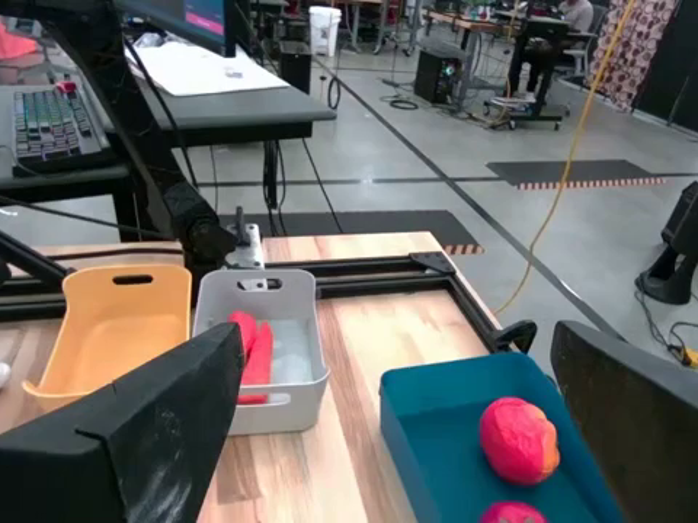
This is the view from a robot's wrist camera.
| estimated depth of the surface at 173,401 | 7 cm. |
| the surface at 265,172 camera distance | 148 cm. |
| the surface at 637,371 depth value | 8 cm. |
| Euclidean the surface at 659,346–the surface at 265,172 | 190 cm. |
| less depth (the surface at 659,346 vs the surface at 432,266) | The surface at 432,266. |
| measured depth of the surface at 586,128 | 519 cm. |
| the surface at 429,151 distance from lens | 397 cm. |
